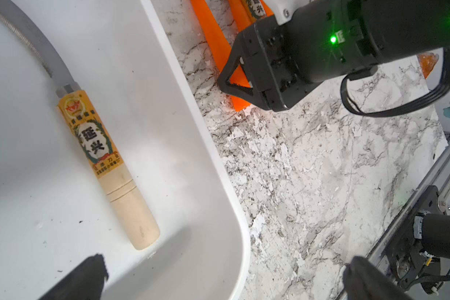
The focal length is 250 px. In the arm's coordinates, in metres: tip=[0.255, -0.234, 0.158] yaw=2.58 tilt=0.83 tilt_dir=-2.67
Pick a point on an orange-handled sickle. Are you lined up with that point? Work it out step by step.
Orange-handled sickle: pixel (218, 43)
Going straight down, the gripper lands at: (145, 223)
Offset right in the image ≈ 0.071 m
Offset up in the image ≈ 0.173 m
Image right, in the arm's axes = (cos(yaw), sin(yaw)) = (cos(2.58), sin(2.58)) = (-0.846, 0.533)
Image up, in the arm's axes = (-sin(yaw), cos(yaw)) = (-0.533, -0.846)
Move = offset right × image right + offset up × image up = 0.071 × (-0.846, 0.533) + 0.173 × (-0.533, -0.846) = (-0.152, -0.109) m
Target = tip + move = (0.255, -0.234) + (-0.152, -0.109) = (0.103, -0.343) m
Distance to move = √((-0.152)² + (-0.109)²) = 0.187 m
Lined up (within 0.02 m)? 0.187 ≥ 0.02, so no
